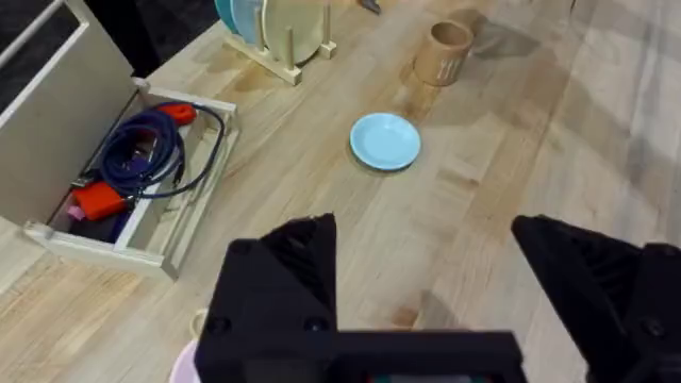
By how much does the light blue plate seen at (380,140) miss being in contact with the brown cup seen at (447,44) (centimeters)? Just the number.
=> 7.4
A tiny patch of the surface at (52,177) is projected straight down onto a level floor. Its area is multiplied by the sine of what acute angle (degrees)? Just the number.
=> 9
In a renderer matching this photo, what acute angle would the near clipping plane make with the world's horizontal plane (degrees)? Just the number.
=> 32
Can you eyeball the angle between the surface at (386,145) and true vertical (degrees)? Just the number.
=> 89
